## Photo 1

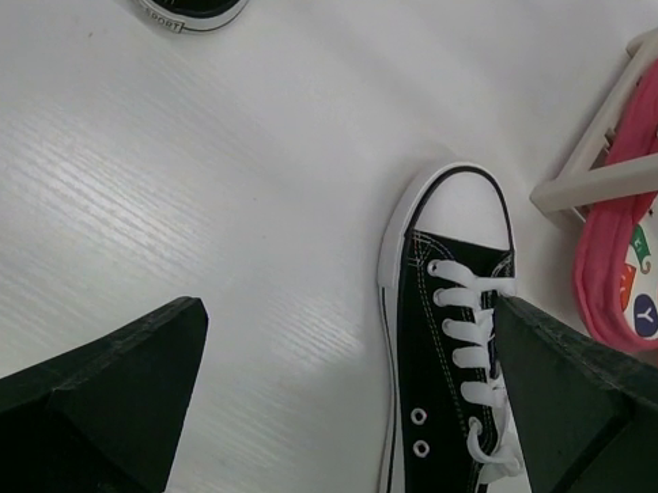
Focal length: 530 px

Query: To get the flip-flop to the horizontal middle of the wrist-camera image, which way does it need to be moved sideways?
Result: left
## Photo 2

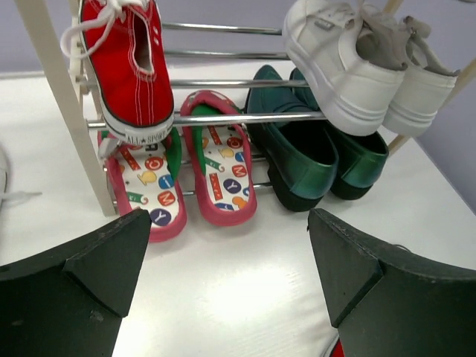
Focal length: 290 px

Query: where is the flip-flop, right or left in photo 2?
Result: left
